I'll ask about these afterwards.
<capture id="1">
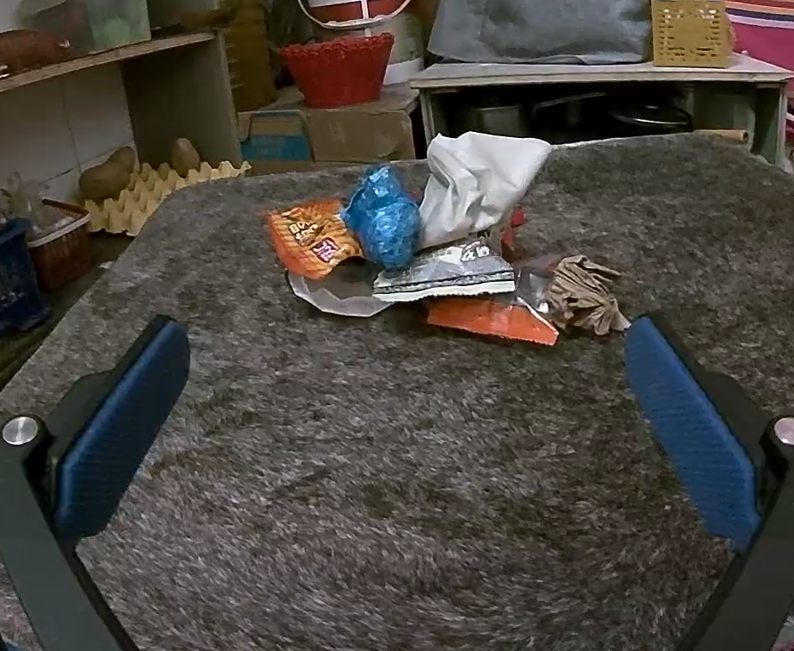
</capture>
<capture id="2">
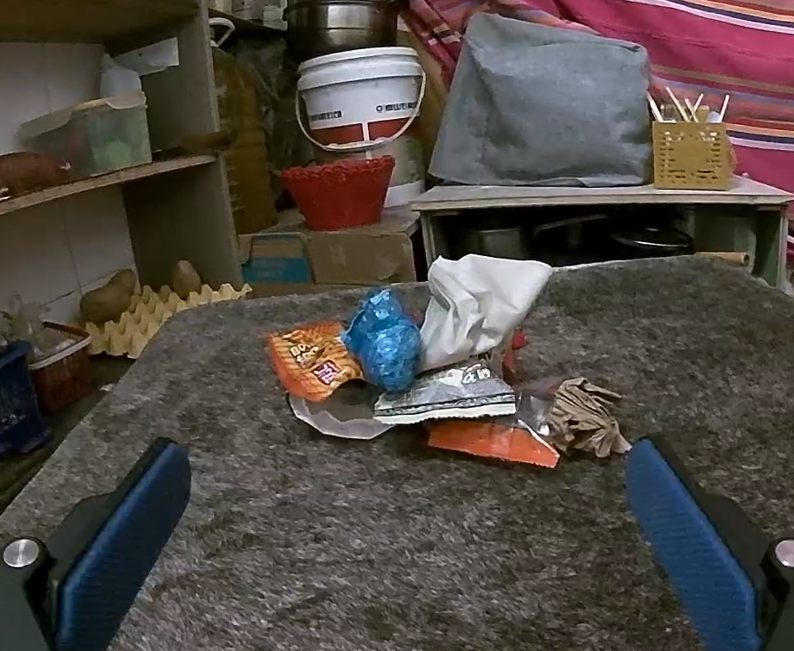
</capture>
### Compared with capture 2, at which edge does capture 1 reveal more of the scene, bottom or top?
bottom

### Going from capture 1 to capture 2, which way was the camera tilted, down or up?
up

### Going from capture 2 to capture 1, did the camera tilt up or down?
down

